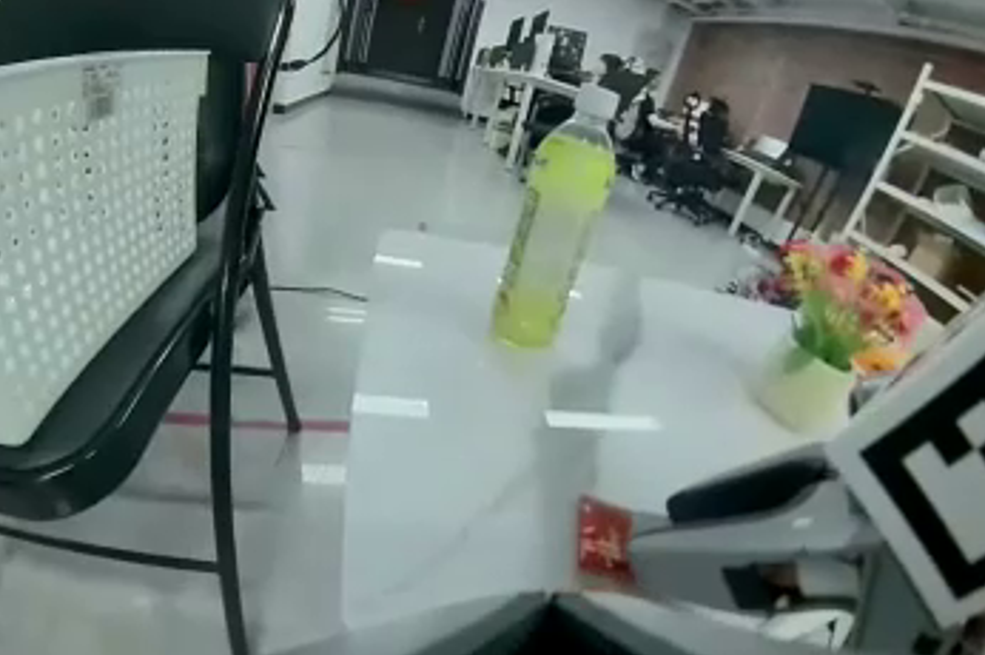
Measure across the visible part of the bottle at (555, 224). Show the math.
Actual size ≈ 21.7 cm
Edges: (515, 346), (601, 87)
Size in the image = √((601 − 515)² + (346 − 87)²) = 273 px
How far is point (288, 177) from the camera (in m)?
1.815
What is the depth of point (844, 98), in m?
2.899
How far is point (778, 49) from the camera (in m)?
3.894
